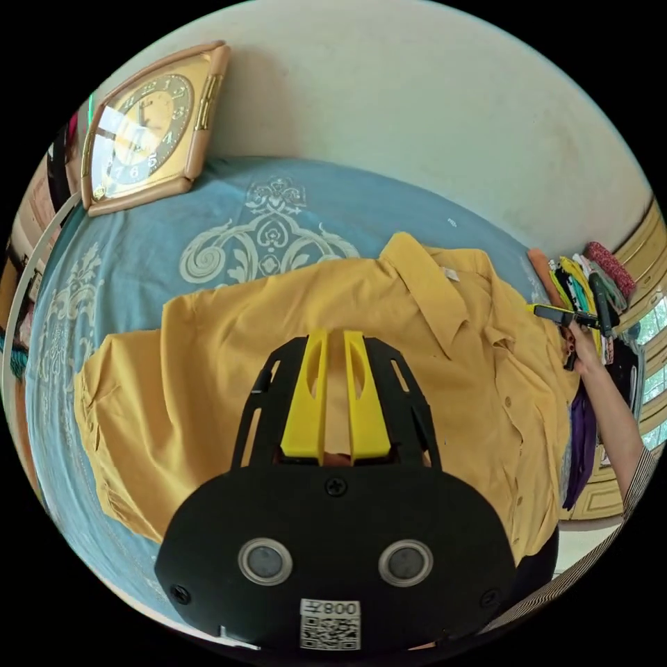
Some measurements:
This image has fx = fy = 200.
| farther of the surface at [483, 399] and the surface at [390, 212] | The surface at [390, 212] |
| nearer the camera, the surface at [234, 246] or the surface at [272, 307] | The surface at [272, 307] |
| the surface at [283, 314] camera distance | 0.172 m |
